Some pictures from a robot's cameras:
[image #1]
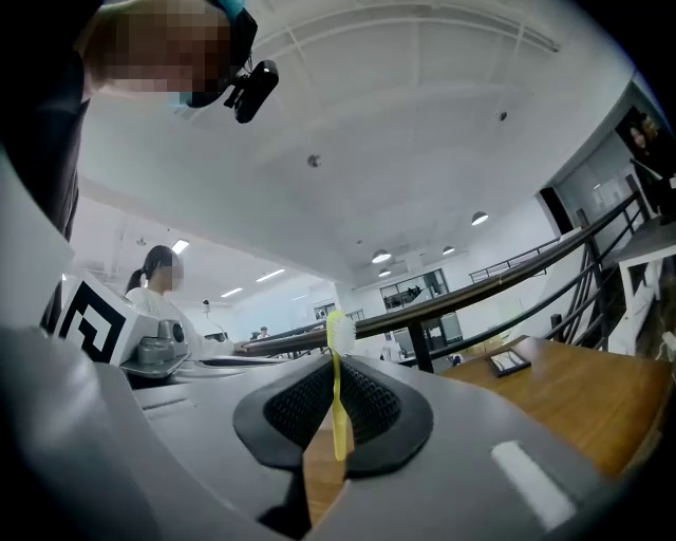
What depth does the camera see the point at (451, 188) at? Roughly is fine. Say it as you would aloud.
three hundred sixty-five centimetres
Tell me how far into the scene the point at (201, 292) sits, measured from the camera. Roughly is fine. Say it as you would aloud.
four hundred ninety-two centimetres
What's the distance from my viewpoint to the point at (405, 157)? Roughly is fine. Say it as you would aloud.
two hundred sixty-four centimetres
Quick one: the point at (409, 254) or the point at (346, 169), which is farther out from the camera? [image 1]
the point at (409, 254)
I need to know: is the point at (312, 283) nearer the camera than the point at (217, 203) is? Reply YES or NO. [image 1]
NO
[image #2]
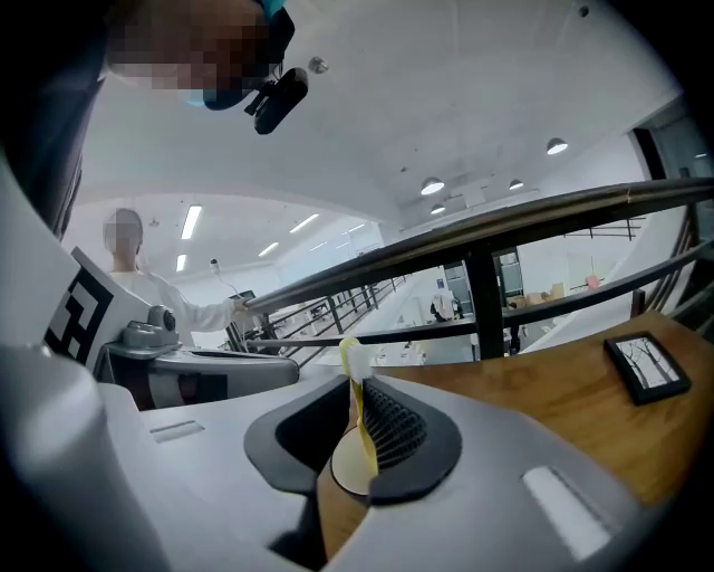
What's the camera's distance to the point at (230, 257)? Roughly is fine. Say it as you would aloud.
four hundred ninety-six centimetres
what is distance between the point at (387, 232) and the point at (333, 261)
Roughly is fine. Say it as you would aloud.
two hundred twelve centimetres
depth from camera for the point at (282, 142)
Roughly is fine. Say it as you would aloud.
one hundred seventy-one centimetres
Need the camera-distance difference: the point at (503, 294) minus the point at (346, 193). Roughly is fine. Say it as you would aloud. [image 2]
two hundred thirty-five centimetres
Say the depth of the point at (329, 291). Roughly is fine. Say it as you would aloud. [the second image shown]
forty-nine centimetres
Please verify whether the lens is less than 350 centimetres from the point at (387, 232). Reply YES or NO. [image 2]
NO
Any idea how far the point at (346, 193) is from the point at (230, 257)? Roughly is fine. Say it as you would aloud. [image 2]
four hundred sixty-five centimetres
